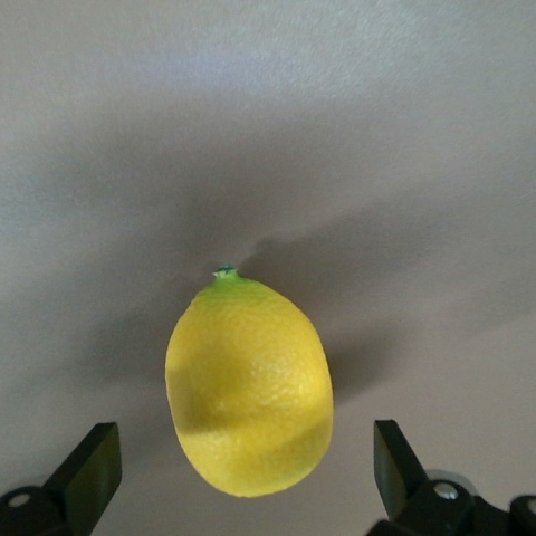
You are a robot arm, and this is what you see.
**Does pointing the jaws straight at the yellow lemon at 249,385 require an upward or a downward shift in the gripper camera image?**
Up

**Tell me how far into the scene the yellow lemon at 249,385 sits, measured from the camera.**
15 cm

